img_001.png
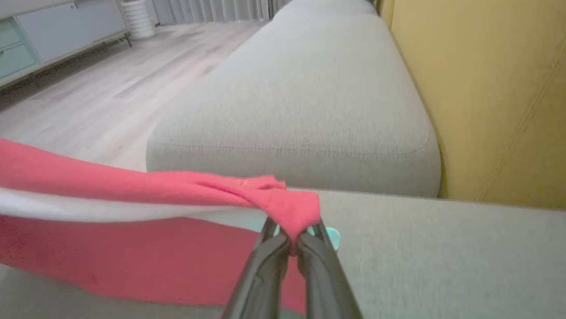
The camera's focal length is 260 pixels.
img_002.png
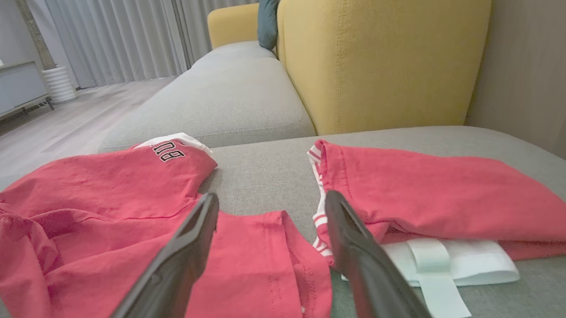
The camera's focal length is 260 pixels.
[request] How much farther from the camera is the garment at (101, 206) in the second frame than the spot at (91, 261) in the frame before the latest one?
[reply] 2.0 in
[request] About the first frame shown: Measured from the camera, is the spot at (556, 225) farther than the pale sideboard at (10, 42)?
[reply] No
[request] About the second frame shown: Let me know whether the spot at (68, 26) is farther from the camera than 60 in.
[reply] Yes
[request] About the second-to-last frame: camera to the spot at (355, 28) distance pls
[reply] Around 36.6 in
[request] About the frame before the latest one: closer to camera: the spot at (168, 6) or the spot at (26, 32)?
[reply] The spot at (26, 32)
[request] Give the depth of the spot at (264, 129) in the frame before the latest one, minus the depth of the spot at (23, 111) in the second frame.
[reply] -80.7 in
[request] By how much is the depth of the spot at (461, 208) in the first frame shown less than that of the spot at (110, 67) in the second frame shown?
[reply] 123.9 in
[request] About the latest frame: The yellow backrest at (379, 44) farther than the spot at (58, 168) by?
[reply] Around 8.8 in
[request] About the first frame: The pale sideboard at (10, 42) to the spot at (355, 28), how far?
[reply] Around 85.4 in
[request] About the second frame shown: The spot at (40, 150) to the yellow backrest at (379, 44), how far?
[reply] Around 79.4 in
